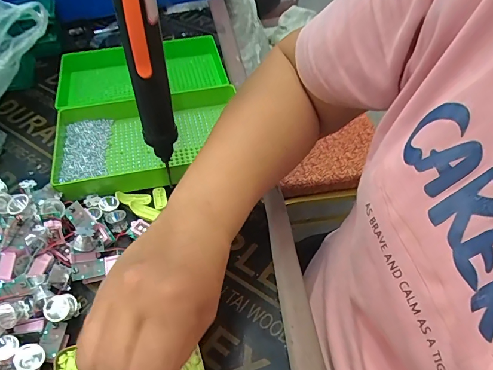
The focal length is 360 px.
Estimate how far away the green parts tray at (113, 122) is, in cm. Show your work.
Edge pixels: (56, 91), (235, 91)
Actual size ≈ 25.9 cm
Size in the image = 235 − 56 = 179 px
Depth = focal length × actual size ÷ size in the image = 360 × 25.9 ÷ 179 = 52.1 cm
